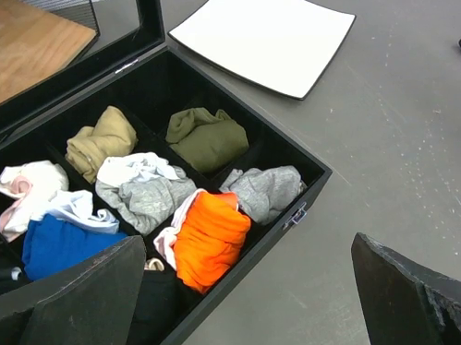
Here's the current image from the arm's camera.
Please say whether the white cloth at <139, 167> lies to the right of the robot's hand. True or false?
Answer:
False.
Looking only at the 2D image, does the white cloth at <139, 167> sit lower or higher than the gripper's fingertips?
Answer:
Higher.
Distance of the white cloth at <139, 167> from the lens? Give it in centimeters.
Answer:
35.3 centimetres.
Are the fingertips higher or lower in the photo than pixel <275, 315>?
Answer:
Higher.
